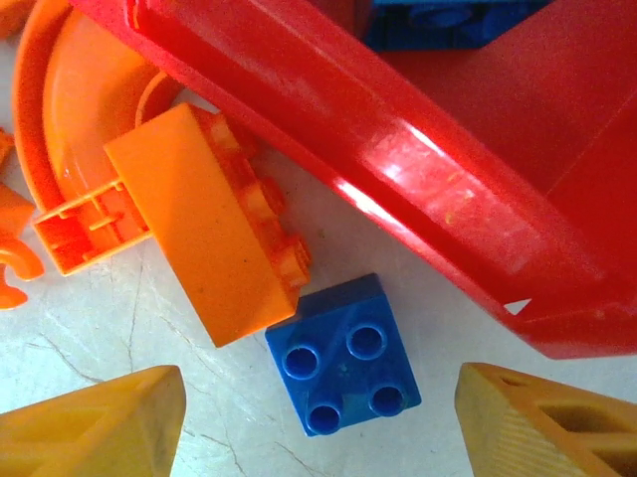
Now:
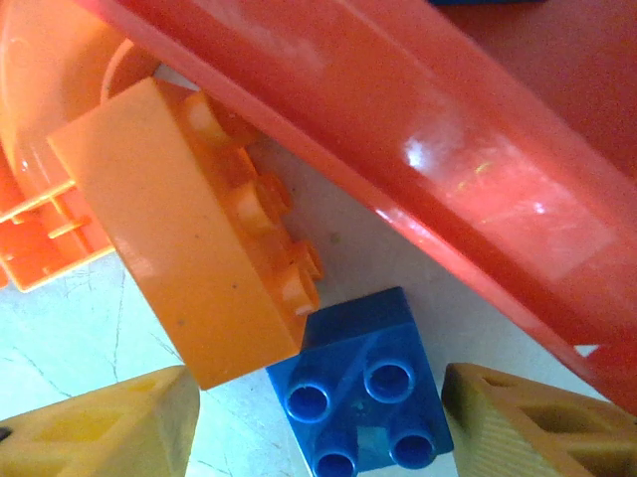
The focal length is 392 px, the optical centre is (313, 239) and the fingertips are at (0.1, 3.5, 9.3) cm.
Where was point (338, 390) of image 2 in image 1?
[326, 353]
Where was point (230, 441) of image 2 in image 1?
[231, 415]
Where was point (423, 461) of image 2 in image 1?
[395, 410]
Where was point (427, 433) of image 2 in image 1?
[399, 385]
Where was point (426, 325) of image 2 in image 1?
[400, 308]
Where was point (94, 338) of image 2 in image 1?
[112, 324]
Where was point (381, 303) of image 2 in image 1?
[359, 284]
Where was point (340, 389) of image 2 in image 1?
[328, 352]
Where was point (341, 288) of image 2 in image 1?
[327, 276]
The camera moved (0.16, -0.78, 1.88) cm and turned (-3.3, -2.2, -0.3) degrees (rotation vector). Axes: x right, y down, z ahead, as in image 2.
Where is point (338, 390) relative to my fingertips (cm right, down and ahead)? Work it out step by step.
Same point in image 1: (326, 353)
Lens distortion: small
Without the rotation = (326, 353) rotated by (3.3, 2.2, 0.3) degrees = (340, 329)
Parallax in y = 329 - 390 = -61 px
Pixels from centre = 329 - 239 = 90 px
Depth = (focal length * move down - pixels from centre * move ahead) / parallax = (392 * (-0.78) - 90 * 1.88) / (-61) = (-305.76 - 169.2) / (-61) = -474.96 / (-61) = 7.8 cm
Right of the camera = (x - centre x) * depth / focal length = (338 - 313) * 7.8 / 392 = 0.5 cm
Down from the camera = (y - centre y) * depth / focal length = (390 - 239) * 7.8 / 392 = 3.0 cm
Offset = (right, down, depth) - fingertips = (0.5, 3.0, 7.8) - (0.1, 3.5, 9.3) = (0.4, -0.5, -1.5) cm
Between the fingers? maybe
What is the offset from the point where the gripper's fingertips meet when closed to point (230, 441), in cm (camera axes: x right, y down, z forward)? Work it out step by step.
Same point in image 1: (231, 415)
Lens distortion: small
Without the rotation = (231, 415) rotated by (3.3, 2.2, 0.3) degrees = (247, 387)
Parallax in y = 387 - 441 = -54 px
Pixels from centre = 387 - 239 = 148 px
Depth = (focal length * move down - pixels from centre * move ahead) / parallax = (392 * (-0.78) - 148 * 1.88) / (-54) = (-305.76 - 278.24) / (-54) = -584 / (-54) = 10.8 cm
Right of the camera = (x - centre x) * depth / focal length = (230 - 313) * 10.8 / 392 = -2.3 cm
Down from the camera = (y - centre y) * depth / focal length = (441 - 239) * 10.8 / 392 = 5.6 cm
Offset = (right, down, depth) - fingertips = (-2.3, 5.6, 10.8) - (0.1, 3.5, 9.3) = (-2.4, 2.1, 1.5) cm
Between the fingers? no
